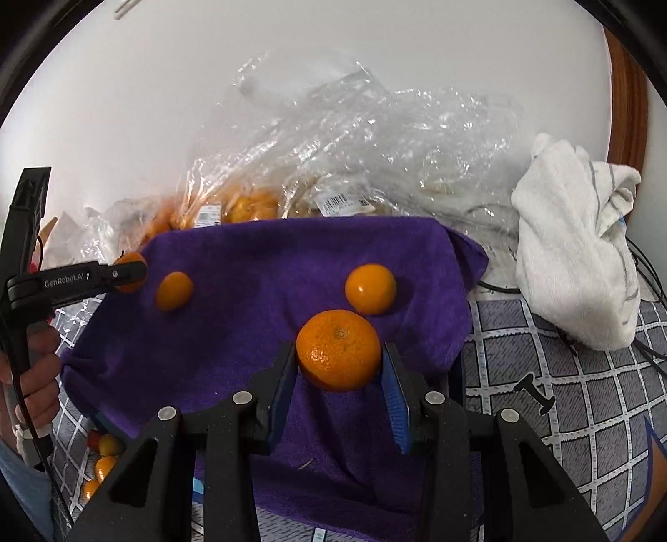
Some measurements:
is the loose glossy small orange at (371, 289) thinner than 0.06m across Yes
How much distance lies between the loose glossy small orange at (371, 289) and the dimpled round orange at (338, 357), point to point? ~0.07m
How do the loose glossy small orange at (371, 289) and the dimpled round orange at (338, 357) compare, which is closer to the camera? The dimpled round orange
